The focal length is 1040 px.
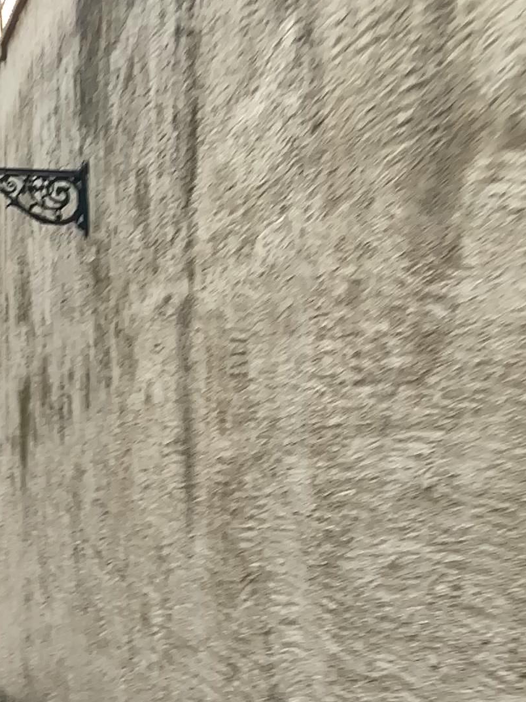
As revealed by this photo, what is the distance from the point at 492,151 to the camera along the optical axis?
8.76 feet

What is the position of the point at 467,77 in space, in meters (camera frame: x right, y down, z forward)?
(0.52, -0.70, 2.78)

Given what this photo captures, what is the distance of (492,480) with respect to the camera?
2.60 m

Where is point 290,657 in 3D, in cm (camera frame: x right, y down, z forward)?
(10, 110, 368)

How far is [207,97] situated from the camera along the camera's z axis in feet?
15.3

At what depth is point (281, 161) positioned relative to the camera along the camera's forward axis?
3870 millimetres

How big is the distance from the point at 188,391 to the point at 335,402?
1.47 metres

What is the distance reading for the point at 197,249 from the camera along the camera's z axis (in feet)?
15.4

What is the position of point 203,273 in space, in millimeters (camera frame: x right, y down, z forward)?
(-265, -336, 4621)

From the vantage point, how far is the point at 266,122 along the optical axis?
4019mm

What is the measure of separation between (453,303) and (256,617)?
174cm

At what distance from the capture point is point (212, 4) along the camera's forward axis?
4.68 m

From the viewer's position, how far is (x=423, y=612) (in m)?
2.88

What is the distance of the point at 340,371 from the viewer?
338 cm
